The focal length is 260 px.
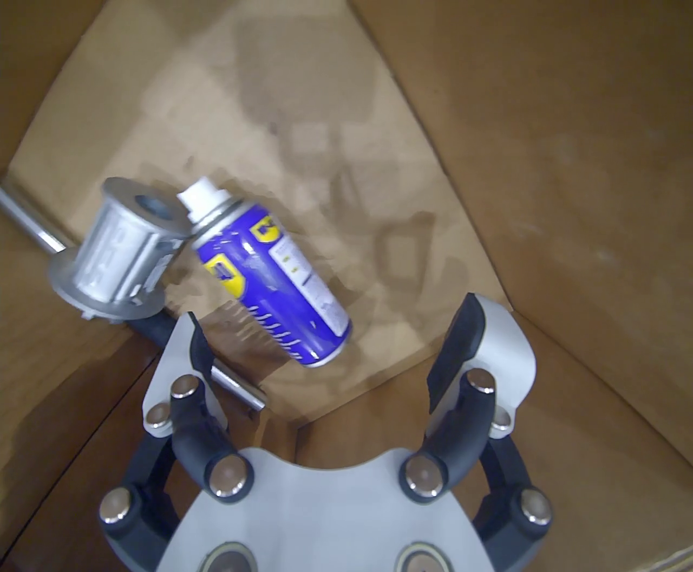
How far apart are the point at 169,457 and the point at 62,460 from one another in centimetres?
9.0

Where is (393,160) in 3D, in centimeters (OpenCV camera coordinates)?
(3.1, -7.3, 14.6)

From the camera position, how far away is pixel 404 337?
20.4 cm

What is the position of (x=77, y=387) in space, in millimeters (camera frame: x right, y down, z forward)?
(-141, 52, 134)

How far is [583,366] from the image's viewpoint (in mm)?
137

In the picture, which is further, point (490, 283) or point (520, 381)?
point (490, 283)

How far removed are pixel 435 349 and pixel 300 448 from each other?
14.7cm

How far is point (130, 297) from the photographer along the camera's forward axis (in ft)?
0.467

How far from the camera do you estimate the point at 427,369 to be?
208 mm

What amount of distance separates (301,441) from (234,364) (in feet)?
0.315

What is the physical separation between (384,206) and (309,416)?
0.642 ft

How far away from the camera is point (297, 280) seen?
13.9cm

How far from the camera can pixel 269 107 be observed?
131 millimetres

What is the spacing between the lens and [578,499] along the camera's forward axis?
4.05 inches

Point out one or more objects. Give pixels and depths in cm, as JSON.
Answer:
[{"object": "blue spray can", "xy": [272, 275], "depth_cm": 13.3}, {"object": "silver metal pulley", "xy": [122, 250], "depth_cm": 12.4}]

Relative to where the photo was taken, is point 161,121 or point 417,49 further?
point 161,121

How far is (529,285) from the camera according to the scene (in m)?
0.142

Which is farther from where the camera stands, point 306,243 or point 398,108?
point 306,243
